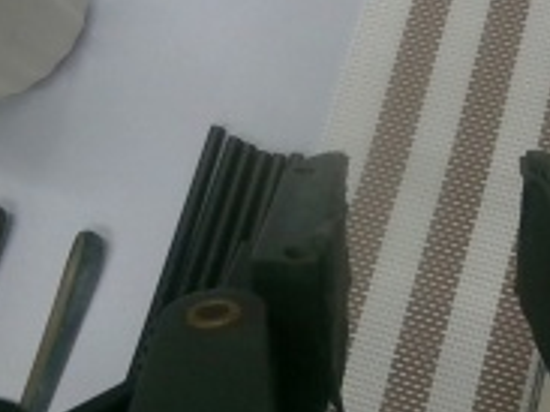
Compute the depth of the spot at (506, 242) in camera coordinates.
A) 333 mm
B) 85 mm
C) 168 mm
C) 168 mm
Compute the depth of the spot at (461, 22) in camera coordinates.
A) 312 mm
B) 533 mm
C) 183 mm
C) 183 mm
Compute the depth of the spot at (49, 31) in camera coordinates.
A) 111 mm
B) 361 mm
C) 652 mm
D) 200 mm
D) 200 mm
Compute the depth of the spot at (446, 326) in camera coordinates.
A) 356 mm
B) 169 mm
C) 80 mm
B) 169 mm
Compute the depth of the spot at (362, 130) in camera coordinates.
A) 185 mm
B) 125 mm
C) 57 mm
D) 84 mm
A) 185 mm
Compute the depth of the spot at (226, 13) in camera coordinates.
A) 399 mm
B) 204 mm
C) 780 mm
B) 204 mm
